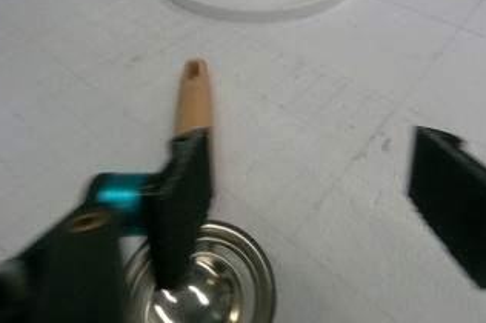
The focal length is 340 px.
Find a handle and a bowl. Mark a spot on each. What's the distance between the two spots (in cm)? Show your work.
Handle: at (193, 99), depth ≈ 21.3 cm
Bowl: at (205, 293), depth ≈ 14.9 cm
Offset in the image plane ≈ 9.7 cm
Depth offset = 21.3 − 14.9 = 6.4 cm
Straight-line distance = √(offset in the image plane² + depth offset²) = √(9.7² + 6.4²) = 11.6 cm
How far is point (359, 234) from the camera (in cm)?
17.4
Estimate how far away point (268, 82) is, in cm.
24.7
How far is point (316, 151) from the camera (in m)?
0.207
